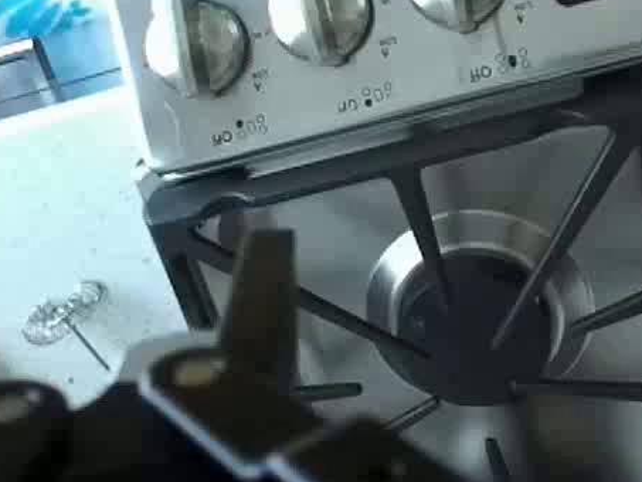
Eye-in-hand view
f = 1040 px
Of the two, the spot at <19, 63> and the spot at <569, 362>, the farther is the spot at <19, 63>.
The depth of the spot at <129, 231> is 61.6 centimetres.
Looking through the camera, the spot at <502, 258> is about 59.1 centimetres away.
